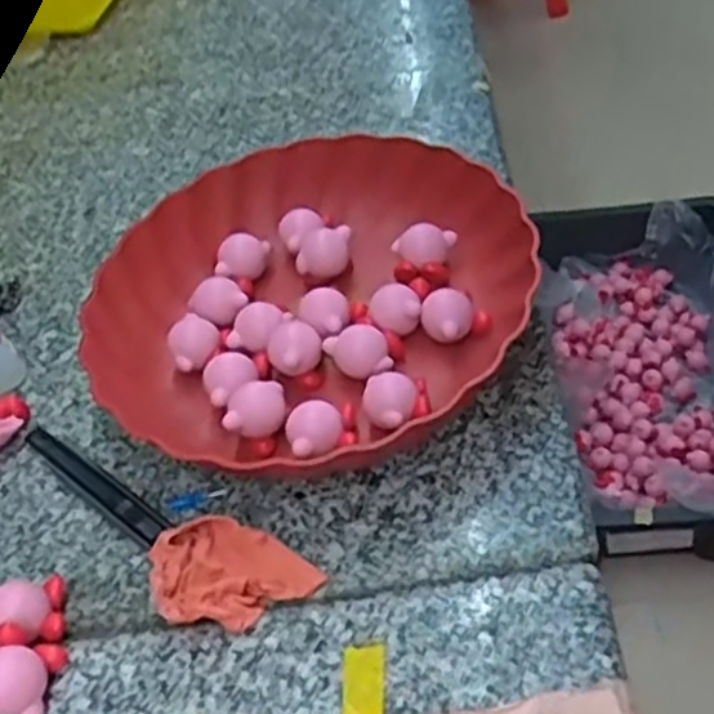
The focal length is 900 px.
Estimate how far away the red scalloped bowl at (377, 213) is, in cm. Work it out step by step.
Edges: (80, 307), (530, 307)
True size ≈ 25.6 cm
Size in the image = 530 − 80 = 450 px
Depth = focal length × true size / size in the image = 900 × 25.6 / 450 = 51.2 cm
